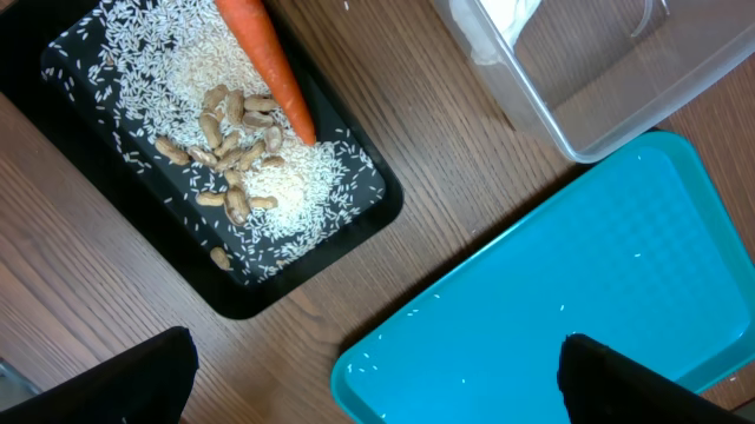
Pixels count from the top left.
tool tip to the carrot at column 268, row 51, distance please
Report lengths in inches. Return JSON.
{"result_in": 10.0}
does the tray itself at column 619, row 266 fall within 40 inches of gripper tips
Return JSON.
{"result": true}
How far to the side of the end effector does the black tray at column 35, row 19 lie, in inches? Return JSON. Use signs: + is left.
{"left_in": 9.7}
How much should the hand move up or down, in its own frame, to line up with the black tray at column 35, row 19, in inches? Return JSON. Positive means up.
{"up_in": 3.0}
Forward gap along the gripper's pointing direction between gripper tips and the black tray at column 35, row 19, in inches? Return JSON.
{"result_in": 9.2}
